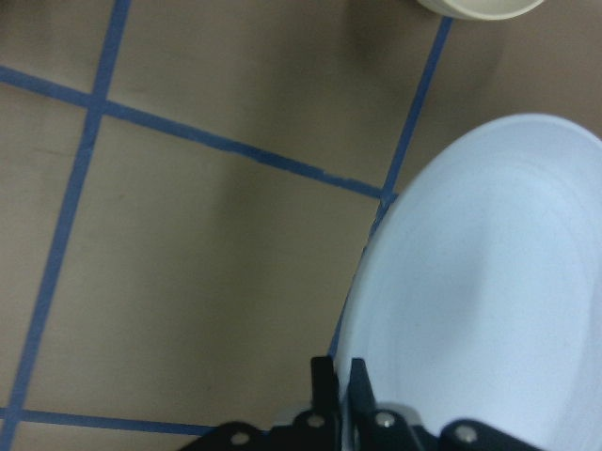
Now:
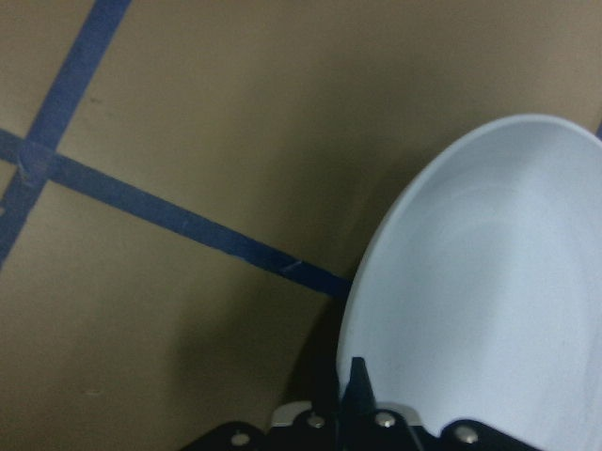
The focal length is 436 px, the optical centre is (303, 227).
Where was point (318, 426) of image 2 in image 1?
on the gripper
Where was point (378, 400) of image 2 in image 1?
on the gripper
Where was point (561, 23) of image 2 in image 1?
out of view
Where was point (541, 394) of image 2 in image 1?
out of view
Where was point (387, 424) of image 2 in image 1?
on the gripper
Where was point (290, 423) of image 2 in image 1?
on the gripper
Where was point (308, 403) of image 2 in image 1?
on the gripper
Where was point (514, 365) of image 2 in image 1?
out of view
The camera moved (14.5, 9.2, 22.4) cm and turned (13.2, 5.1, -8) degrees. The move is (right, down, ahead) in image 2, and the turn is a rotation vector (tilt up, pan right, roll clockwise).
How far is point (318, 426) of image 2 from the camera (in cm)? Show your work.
In image 1: it moves with the camera, so can't triangulate
Depth ≈ 11.3 cm
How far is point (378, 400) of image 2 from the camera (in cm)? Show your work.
In image 1: it moves with the camera, so can't triangulate
Depth ≈ 12.5 cm
